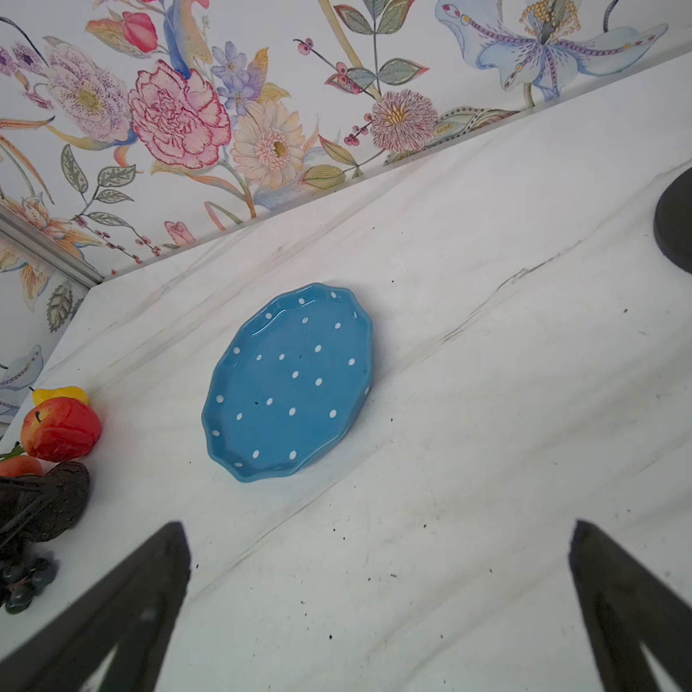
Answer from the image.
I need the approach-axis distance from the fingertips to the blue dotted fruit bowl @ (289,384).
A: 10.2 inches B: 17.4 inches C: 29.9 inches
A
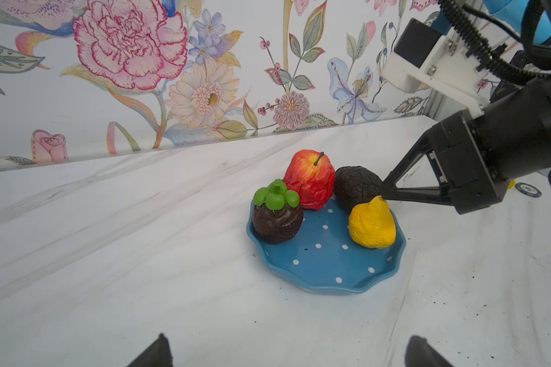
I need the approach-axis distance from the fingertips to the bowl @ (326,262).
A: 6.6 inches B: 12.3 inches C: 43.5 inches D: 23.2 inches
A
